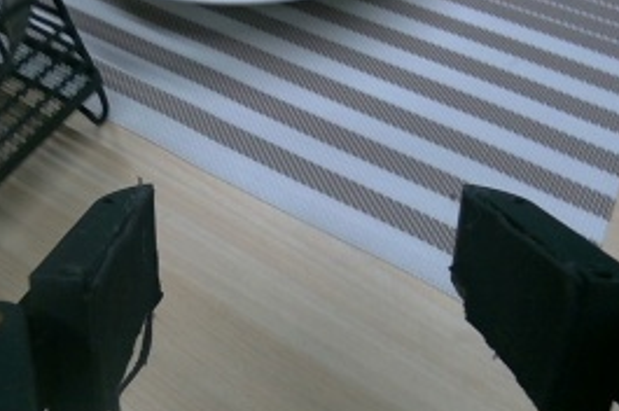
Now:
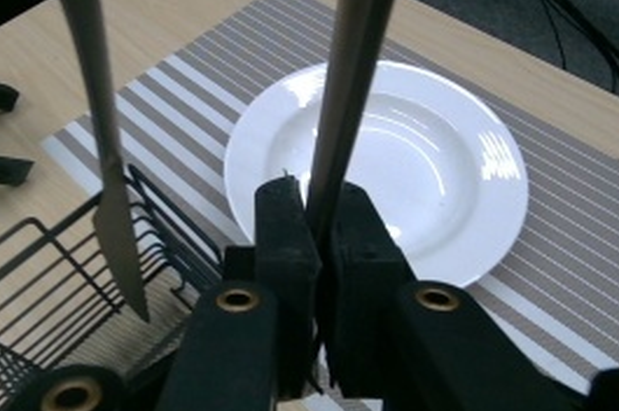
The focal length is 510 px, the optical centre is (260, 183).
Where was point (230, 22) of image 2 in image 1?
out of view
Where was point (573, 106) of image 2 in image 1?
out of view
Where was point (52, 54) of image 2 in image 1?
out of view
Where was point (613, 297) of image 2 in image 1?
out of view
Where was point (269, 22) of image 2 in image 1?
out of view
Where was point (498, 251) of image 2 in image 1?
out of view
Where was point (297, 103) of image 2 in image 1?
out of view
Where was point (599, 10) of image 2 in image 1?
out of view
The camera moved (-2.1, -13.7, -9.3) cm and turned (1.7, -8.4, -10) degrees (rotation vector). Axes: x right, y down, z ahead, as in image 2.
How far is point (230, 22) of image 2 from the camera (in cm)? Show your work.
Match in image 1: out of view, so can't triangulate
Depth ~ 51.1 cm
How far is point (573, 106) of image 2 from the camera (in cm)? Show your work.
Match in image 1: out of view, so can't triangulate
Depth ~ 42.7 cm
